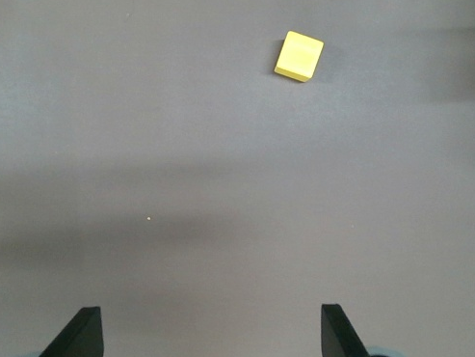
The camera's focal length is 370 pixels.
- claw alignment to the block at x=299, y=57: right by 9.8 cm, up by 17.8 cm
- the block at x=299, y=57 distance along gripper axis: 35.5 cm
